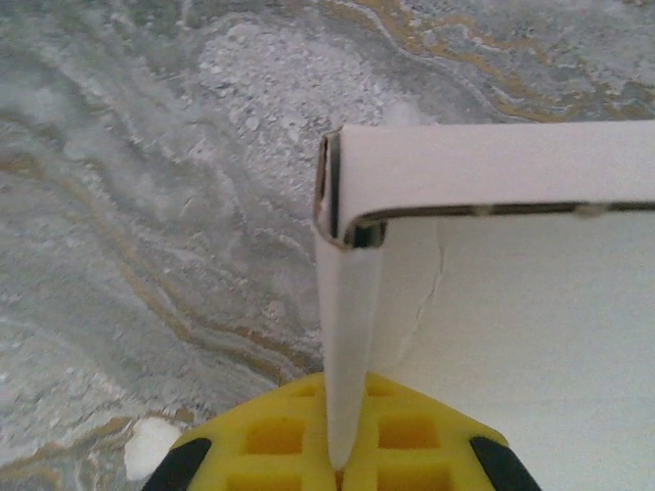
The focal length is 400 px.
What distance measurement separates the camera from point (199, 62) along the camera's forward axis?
120 millimetres

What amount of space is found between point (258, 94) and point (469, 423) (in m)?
0.105

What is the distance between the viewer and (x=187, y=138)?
12.0cm

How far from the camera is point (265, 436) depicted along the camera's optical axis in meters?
0.071

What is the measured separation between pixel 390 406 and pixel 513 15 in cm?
13.6

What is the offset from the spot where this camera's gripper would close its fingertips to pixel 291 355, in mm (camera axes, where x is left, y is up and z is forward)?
(14, 1, 33)

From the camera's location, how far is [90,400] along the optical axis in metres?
0.117

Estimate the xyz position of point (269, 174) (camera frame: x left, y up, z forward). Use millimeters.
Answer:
(19, 22, 124)

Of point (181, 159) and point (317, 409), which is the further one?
point (181, 159)

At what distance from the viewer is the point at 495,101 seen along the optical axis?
0.447 ft

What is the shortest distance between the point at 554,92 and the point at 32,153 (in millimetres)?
168

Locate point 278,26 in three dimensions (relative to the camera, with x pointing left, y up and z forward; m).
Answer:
(0.017, 0.068, 0.124)

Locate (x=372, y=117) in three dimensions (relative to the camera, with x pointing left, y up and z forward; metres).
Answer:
(-0.013, 0.042, 0.129)

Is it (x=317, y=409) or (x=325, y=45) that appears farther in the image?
(x=325, y=45)

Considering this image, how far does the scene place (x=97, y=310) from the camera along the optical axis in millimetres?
117

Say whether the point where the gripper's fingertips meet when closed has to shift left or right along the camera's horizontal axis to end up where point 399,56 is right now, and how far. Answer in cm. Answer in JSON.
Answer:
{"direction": "right", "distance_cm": 2.1}

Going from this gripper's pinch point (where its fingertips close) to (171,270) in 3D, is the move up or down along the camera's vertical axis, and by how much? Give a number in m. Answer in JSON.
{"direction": "up", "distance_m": 0.028}

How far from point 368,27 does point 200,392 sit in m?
0.127

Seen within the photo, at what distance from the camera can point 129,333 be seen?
0.388 ft

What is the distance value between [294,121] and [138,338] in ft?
0.265

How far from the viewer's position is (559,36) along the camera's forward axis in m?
0.140

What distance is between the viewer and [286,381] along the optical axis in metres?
0.126

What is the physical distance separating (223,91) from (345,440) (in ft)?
0.340

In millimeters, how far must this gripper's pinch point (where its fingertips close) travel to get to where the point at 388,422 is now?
24

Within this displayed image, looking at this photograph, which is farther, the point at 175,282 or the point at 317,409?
the point at 175,282
